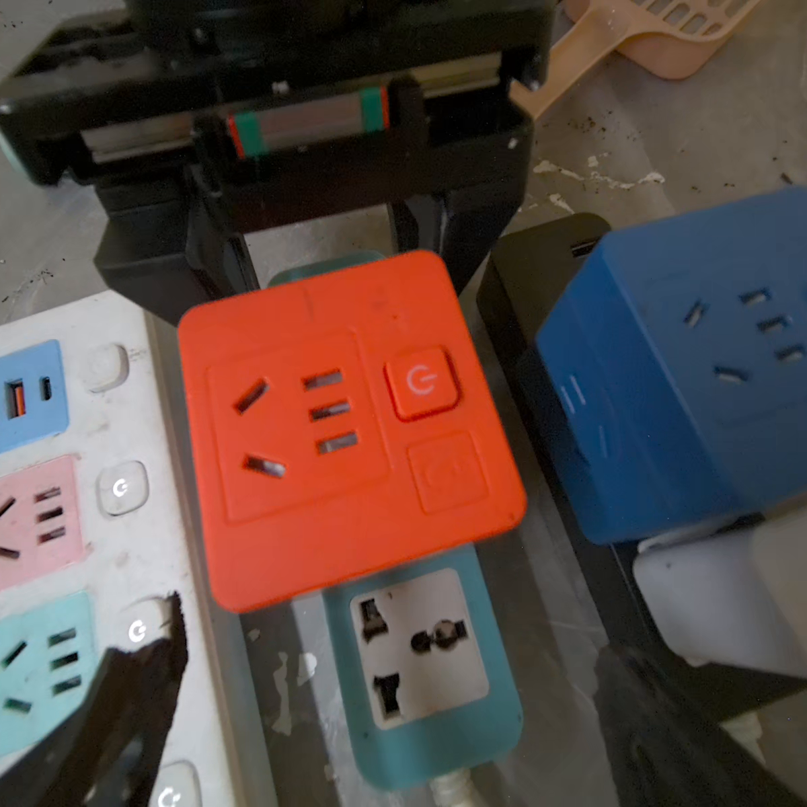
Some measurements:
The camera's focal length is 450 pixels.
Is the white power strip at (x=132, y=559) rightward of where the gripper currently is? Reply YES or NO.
NO.

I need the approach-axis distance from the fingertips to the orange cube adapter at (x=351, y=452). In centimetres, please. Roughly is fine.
Around 1 cm forward.

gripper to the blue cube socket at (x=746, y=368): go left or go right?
Hmm, right.

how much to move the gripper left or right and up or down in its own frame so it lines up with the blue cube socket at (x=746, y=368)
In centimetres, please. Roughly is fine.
It's 7 cm right and 5 cm up in the gripper's frame.

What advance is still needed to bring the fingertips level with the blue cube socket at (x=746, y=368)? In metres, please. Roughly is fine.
0.02 m or so.

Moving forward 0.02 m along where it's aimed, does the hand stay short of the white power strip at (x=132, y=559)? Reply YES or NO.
YES.

